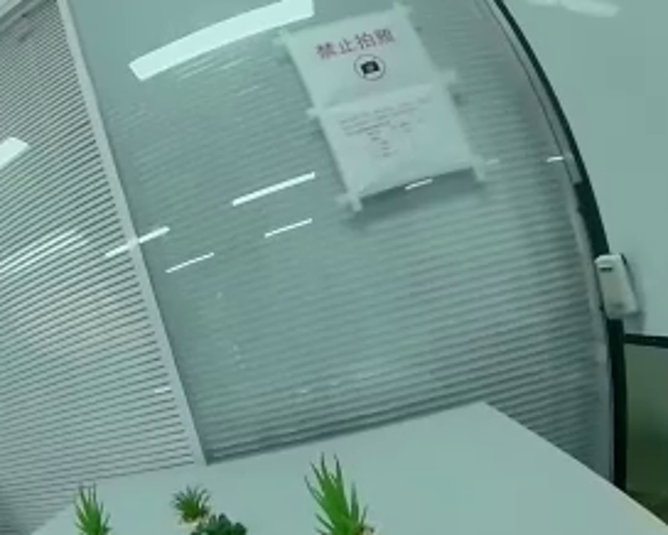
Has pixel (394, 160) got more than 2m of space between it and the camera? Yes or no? No
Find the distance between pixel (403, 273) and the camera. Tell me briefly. 0.918m, roughly.
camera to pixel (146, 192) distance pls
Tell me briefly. Somewhere near 0.908m.
